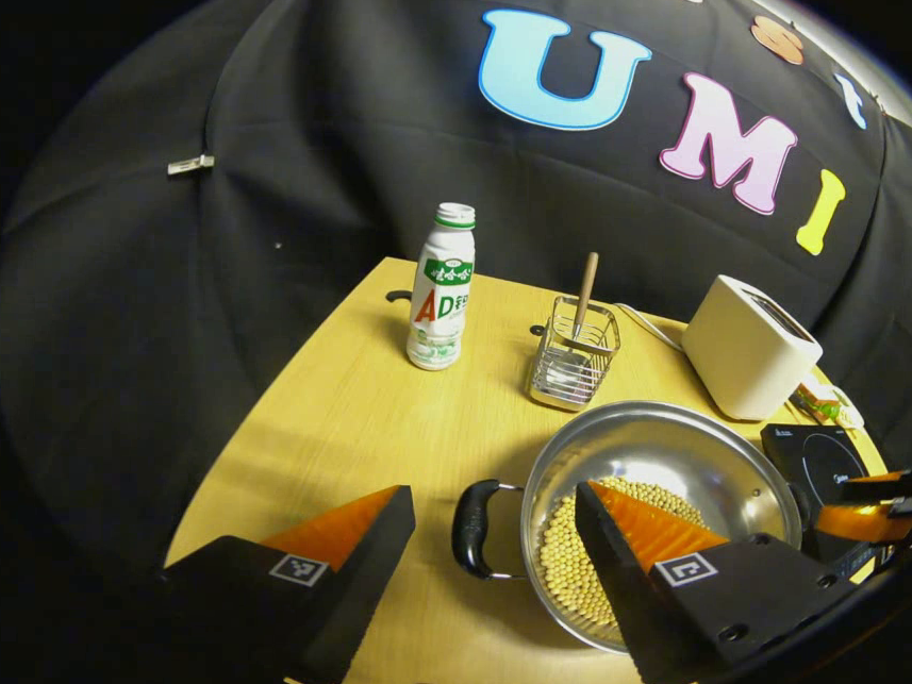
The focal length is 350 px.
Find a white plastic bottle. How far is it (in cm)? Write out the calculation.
Position in the image: (442, 292)
Edges: (414, 282), (470, 291)
Size in pixels = √((470 − 414)² + (291 − 282)²) = 57 px
True size ≈ 5.5 cm
Depth = focal length × true size / size in pixels = 350 × 5.5 / 57 = 33.8 cm
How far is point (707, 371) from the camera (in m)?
0.48
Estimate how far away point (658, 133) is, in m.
0.52
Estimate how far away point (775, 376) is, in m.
0.36
